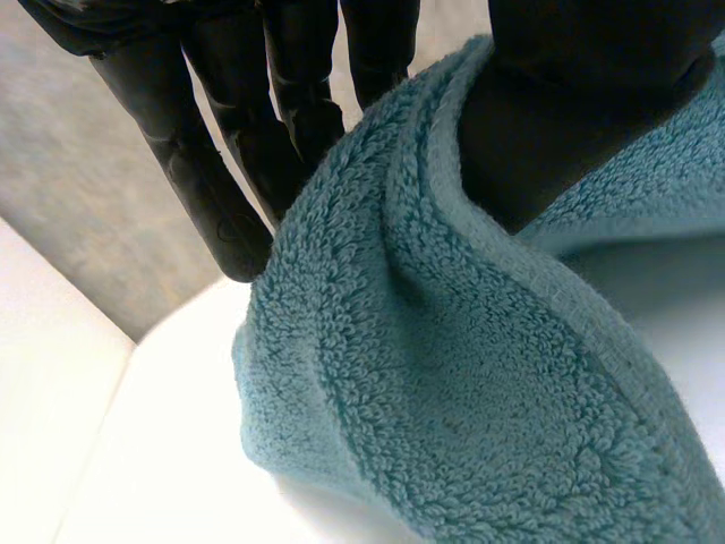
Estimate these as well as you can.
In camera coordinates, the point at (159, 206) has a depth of 63.6 cm.
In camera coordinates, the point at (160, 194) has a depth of 63.0 cm.
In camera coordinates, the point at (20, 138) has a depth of 56.5 cm.
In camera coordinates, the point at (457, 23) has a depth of 65.8 cm.
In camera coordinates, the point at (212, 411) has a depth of 37.9 cm.
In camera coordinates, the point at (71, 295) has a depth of 60.9 cm.
